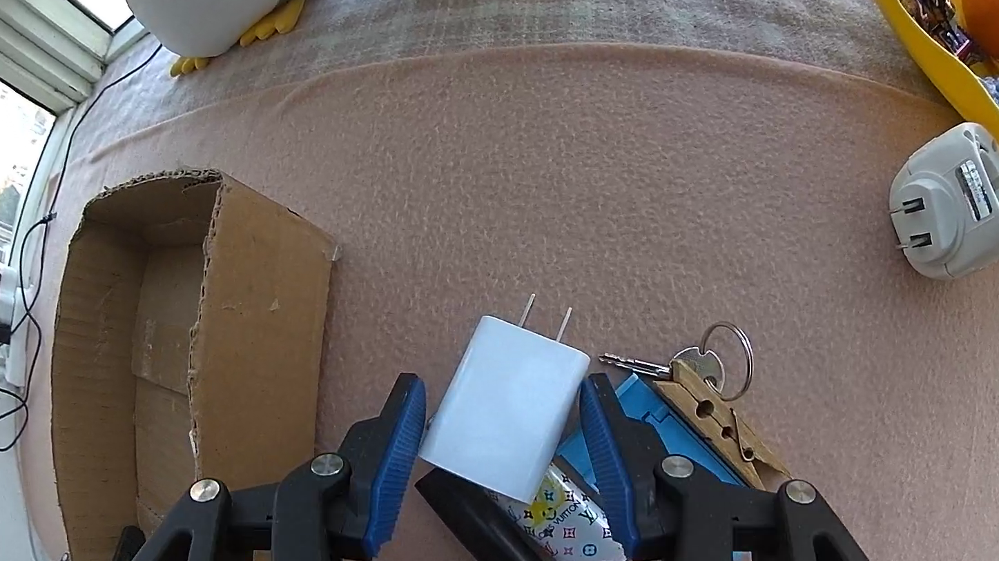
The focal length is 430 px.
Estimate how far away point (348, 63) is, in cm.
20.0
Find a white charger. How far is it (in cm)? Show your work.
Location: (497, 426)
Opposite edges: (457, 367), (568, 416)
Span in the image = √((568 − 457)² + (416 − 367)²) = 121 px
True span ≈ 3.3 cm
Depth = focal length × true span / span in the image = 430 × 3.3 / 121 = 11.7 cm
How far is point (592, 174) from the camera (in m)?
0.151
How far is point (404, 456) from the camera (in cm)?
9.1
